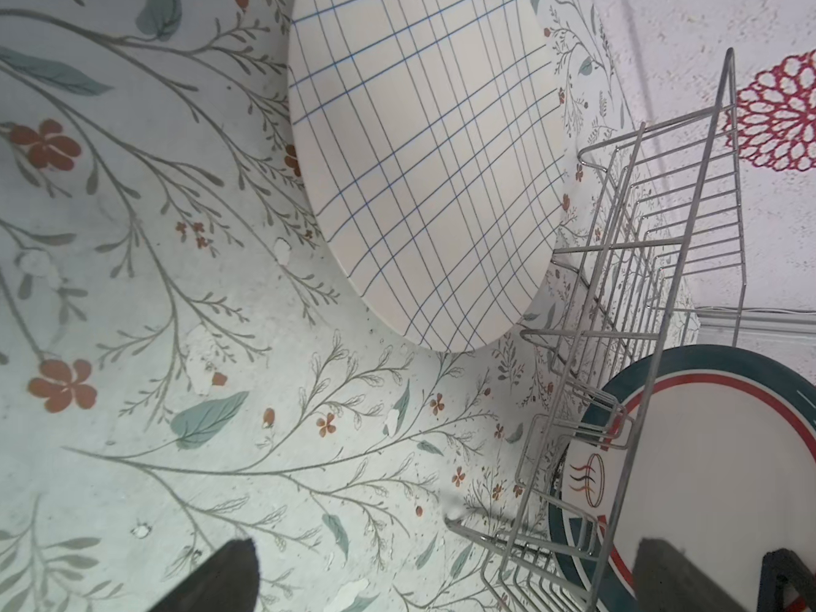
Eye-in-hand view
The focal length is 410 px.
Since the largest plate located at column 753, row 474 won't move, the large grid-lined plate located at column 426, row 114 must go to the right in the image to meet it.
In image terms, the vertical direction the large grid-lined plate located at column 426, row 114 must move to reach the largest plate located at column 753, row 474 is down.
